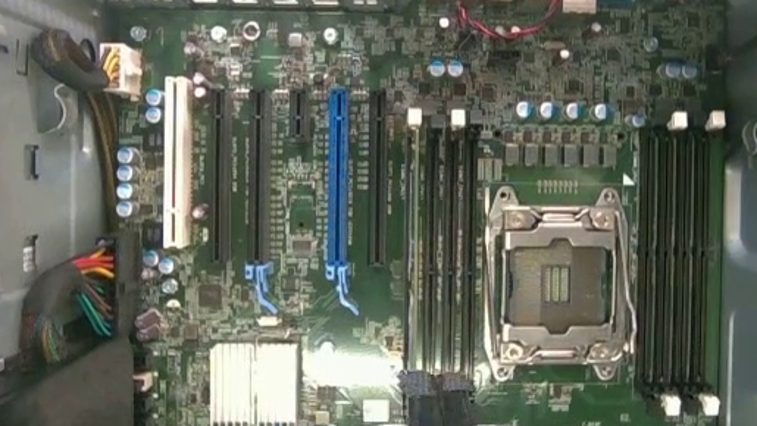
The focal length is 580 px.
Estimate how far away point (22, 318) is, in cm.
23.6
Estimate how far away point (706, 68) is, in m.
0.314
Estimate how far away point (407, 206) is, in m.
0.307
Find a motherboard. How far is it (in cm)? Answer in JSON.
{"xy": [369, 197], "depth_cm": 30.6}
